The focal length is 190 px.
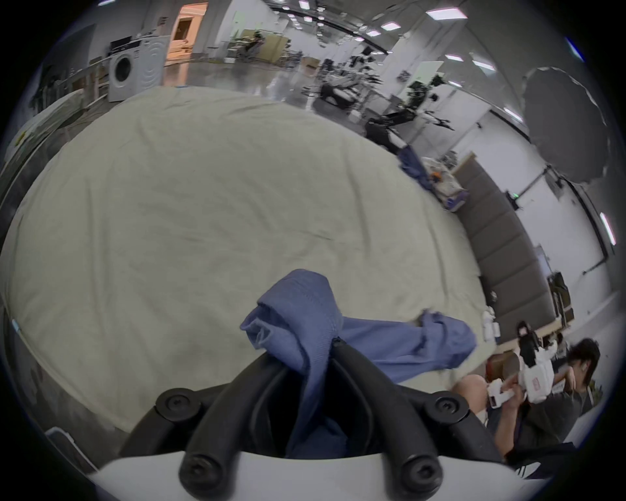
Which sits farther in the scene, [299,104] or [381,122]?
[299,104]

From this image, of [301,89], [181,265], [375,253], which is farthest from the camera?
[301,89]

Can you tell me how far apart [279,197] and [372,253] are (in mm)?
239

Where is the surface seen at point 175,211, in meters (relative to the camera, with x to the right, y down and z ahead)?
(-0.237, -0.069, 0.259)

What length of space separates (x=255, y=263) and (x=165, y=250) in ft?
0.481

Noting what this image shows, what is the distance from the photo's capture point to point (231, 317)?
0.226 m

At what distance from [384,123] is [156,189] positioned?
2821mm

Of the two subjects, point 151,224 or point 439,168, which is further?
point 439,168

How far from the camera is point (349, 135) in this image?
0.792 metres

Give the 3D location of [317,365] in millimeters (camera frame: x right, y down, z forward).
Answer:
(2, 56, 80)

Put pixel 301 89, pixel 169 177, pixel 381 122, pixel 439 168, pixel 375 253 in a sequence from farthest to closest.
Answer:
pixel 301 89 → pixel 381 122 → pixel 439 168 → pixel 375 253 → pixel 169 177

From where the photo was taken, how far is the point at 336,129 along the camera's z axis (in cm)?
76.8

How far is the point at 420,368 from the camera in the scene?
27.7cm

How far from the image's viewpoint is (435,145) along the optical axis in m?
2.269

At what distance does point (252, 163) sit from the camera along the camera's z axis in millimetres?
396

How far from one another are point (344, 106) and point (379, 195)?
378.6 cm

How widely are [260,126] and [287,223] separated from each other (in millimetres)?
418

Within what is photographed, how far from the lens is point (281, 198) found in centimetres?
37.5

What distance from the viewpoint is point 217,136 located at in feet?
1.324

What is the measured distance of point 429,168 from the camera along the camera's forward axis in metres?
0.897

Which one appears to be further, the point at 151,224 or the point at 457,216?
the point at 457,216

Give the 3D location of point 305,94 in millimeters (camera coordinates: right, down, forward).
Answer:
(-162, -3241, 2936)

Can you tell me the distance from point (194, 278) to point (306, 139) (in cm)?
57.5
